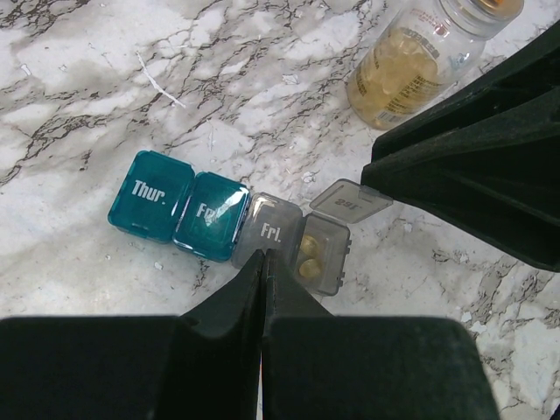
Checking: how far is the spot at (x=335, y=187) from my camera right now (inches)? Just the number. 6.0
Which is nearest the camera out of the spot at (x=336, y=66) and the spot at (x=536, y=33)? spot at (x=336, y=66)
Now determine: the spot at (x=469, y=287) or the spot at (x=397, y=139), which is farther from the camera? spot at (x=469, y=287)
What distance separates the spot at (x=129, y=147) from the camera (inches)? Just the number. 7.1
